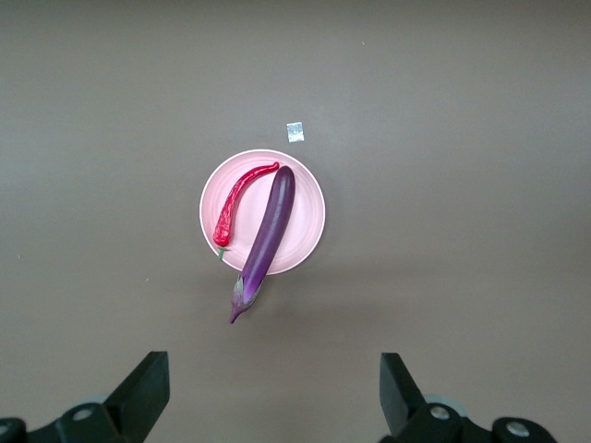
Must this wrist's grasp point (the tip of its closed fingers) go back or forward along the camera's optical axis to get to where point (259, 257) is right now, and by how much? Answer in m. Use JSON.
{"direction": "forward", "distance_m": 0.377}

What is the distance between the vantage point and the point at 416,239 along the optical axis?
583 mm

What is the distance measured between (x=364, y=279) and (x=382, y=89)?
1.002ft

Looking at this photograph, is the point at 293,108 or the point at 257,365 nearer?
the point at 293,108

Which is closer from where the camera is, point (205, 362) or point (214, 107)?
point (214, 107)

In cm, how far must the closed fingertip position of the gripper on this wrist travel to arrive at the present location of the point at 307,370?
48.6

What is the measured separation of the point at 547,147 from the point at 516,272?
0.676 ft

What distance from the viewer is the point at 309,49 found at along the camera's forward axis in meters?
0.560

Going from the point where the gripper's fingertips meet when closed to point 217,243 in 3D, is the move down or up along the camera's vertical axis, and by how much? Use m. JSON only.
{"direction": "up", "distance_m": 0.034}

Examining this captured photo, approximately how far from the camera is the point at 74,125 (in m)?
0.584

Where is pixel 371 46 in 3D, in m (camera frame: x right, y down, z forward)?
(0.115, -0.280, 0.557)

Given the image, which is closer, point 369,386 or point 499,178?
point 499,178

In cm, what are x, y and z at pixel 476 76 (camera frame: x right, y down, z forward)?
(27.9, -23.4, 55.6)

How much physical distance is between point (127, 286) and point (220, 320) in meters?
0.168

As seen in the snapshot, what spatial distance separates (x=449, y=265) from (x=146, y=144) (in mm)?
534

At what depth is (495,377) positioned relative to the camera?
60.2 cm

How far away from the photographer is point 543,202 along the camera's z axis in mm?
571

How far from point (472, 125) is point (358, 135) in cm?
18.0

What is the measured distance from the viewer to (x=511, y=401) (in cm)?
60.5

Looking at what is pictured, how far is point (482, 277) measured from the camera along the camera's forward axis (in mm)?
586

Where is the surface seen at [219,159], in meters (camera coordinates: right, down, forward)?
(-0.128, -0.108, 0.581)

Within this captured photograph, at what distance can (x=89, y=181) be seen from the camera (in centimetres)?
59.2

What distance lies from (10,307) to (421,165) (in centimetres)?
74.1

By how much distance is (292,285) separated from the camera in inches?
23.58

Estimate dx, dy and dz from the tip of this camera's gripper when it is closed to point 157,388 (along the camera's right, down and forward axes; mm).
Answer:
(-45, 1, -26)
